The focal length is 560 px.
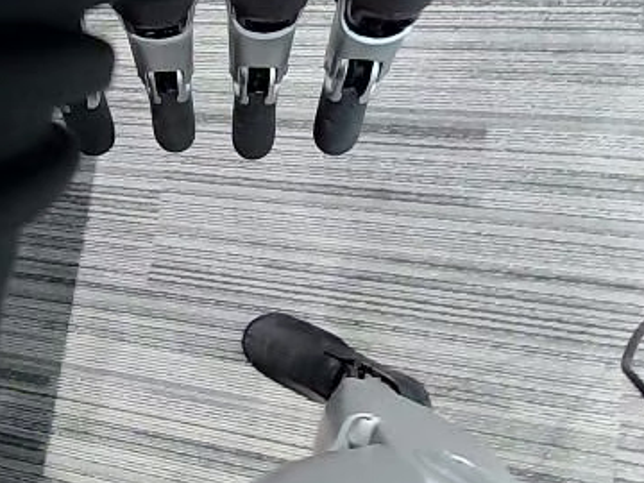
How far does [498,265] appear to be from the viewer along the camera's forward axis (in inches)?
22.33

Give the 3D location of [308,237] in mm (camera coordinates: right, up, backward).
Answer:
(-14, 4, -575)

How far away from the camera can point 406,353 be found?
0.56m

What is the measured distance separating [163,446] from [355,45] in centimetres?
51.2

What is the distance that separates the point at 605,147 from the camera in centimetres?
57.4

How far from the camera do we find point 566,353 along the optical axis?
1.833 ft

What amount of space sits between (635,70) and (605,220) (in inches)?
5.55

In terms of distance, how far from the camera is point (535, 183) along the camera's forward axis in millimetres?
573

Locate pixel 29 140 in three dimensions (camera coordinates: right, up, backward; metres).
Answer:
(-0.033, 0.011, -0.059)

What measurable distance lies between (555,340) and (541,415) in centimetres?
6.8

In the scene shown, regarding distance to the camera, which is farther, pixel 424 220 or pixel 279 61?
pixel 424 220

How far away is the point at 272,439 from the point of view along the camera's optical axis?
555 millimetres

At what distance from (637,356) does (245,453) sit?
358 millimetres

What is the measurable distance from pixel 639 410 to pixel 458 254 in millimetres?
195

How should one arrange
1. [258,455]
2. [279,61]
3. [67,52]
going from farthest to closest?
[258,455], [279,61], [67,52]

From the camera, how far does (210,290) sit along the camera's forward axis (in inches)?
22.51

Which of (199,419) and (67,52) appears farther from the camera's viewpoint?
(199,419)

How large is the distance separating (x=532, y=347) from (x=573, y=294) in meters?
0.06

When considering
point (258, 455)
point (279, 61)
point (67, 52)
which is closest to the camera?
point (67, 52)

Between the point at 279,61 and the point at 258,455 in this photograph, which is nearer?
the point at 279,61

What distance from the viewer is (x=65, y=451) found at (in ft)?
1.82

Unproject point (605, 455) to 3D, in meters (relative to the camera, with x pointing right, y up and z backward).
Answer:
(0.239, -0.185, -0.551)

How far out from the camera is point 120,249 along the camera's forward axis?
0.58m
